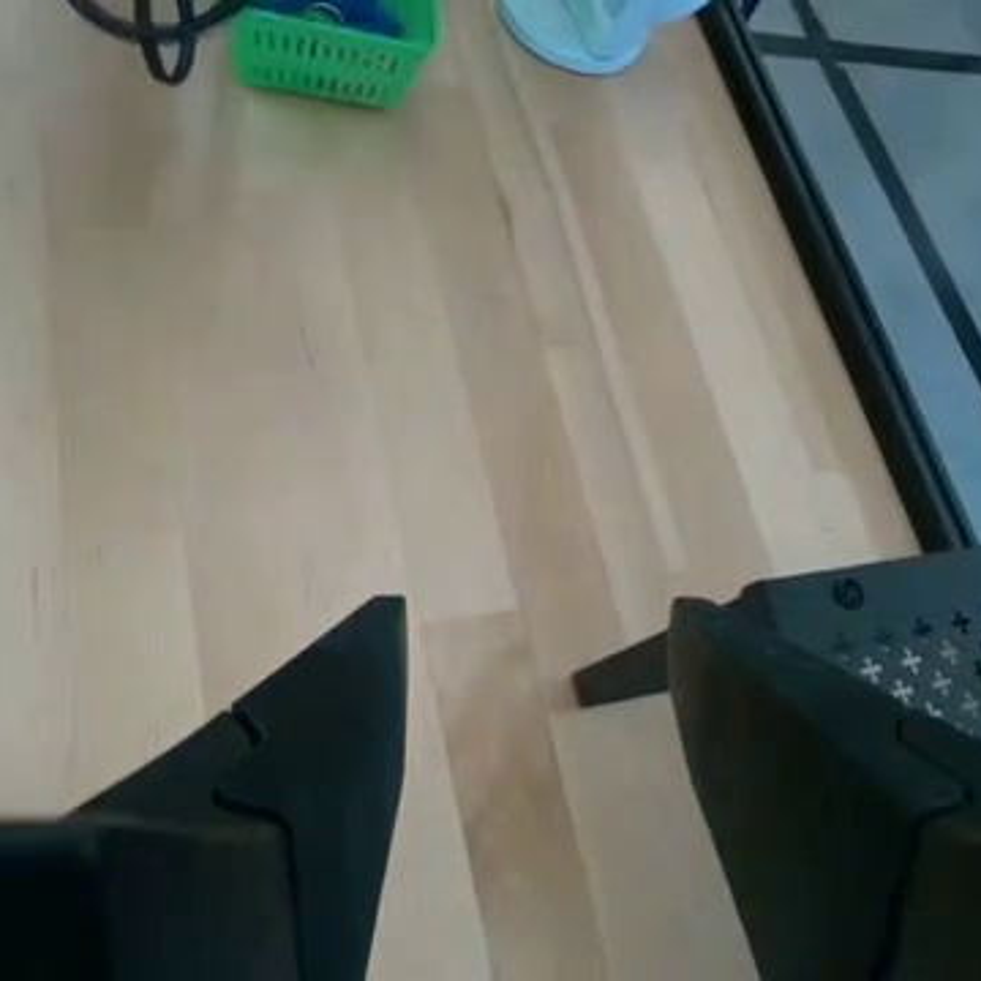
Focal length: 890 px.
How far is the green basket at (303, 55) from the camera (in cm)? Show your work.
Actual size ≈ 10.0 cm
Edge pixels: (235, 54), (429, 54)
Apparent size = 429 - 235 = 194 px
Distance = focal length × actual size / apparent size = 890 × 10.0 / 194 = 45.9 cm
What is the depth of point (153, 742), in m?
0.338
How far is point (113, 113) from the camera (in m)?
0.449
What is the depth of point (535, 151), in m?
0.524
